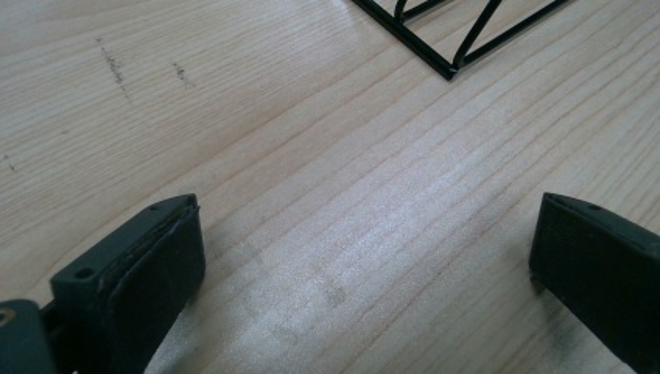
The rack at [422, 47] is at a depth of 13.1cm.
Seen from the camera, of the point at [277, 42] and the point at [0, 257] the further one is the point at [277, 42].
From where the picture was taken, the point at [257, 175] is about 11.1cm away.
